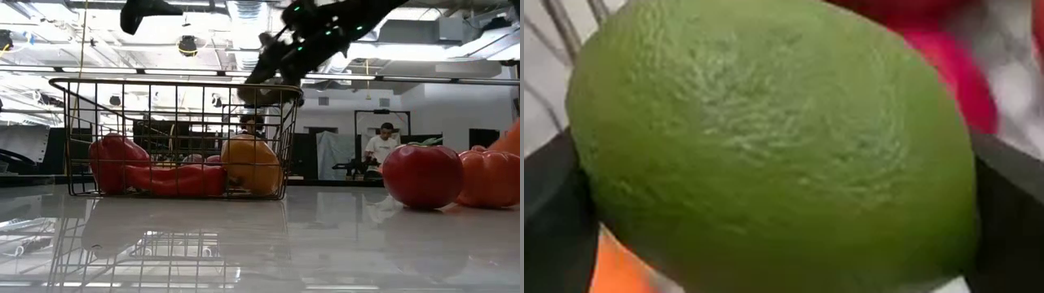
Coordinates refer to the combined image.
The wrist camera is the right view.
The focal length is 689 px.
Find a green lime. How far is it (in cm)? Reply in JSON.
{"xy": [777, 147], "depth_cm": 8.4}
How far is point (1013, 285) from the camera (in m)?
0.085
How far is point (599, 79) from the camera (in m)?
0.094
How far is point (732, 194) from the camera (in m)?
0.083
